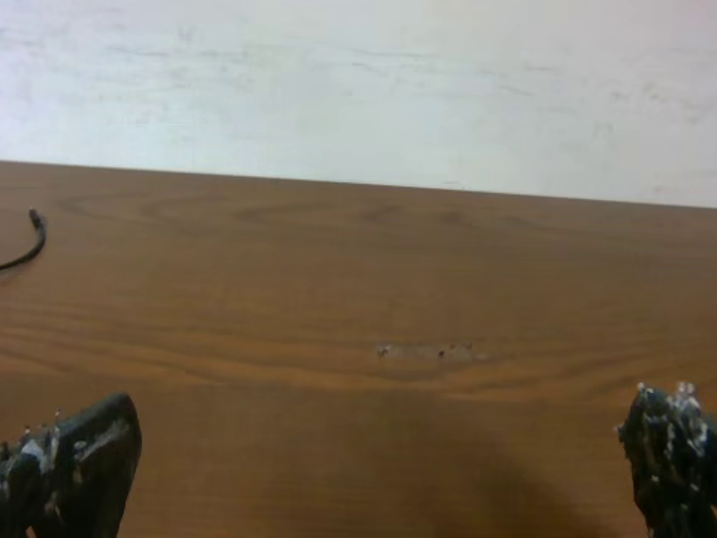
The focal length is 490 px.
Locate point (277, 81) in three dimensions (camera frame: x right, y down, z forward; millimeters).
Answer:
(-93, -215, 556)

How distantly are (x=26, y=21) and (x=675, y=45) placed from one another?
2.344ft

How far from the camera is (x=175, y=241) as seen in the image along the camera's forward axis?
18.67 inches

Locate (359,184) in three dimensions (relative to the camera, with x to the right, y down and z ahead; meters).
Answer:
(0.001, -0.107, 0.615)

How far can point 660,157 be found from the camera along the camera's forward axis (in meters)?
0.58

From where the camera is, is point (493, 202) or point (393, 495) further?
point (493, 202)

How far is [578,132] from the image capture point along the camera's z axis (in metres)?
0.57

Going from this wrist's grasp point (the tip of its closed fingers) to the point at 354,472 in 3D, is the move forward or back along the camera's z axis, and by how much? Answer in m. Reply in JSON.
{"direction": "forward", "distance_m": 0.178}

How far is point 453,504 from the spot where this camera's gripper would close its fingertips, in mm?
195

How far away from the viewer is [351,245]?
0.48m

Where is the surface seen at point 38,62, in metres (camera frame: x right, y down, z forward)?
(-0.363, -0.235, 0.554)

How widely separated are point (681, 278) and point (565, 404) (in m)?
0.24

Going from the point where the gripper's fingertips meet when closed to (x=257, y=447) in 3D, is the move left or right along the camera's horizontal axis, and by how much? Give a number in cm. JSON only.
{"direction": "left", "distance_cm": 6.1}

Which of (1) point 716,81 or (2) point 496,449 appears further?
(1) point 716,81

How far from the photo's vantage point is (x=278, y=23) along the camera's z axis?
1.721ft

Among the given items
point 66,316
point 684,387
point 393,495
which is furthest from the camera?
point 66,316

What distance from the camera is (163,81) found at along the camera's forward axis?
22.05 inches

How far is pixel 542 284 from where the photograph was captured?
1.457ft

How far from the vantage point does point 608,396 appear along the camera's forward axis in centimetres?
33.0

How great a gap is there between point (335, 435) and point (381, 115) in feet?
1.31

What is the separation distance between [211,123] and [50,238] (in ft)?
0.72

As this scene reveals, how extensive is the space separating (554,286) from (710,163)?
0.33 m

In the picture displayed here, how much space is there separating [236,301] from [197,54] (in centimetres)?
31.3

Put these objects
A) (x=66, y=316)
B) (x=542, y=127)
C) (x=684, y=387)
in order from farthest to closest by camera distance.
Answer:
(x=542, y=127) → (x=66, y=316) → (x=684, y=387)

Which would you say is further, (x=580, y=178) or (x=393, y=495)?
(x=580, y=178)

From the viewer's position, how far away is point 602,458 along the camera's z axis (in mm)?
287

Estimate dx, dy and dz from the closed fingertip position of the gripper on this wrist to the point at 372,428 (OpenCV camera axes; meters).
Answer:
(0.006, 0.064, 0.204)
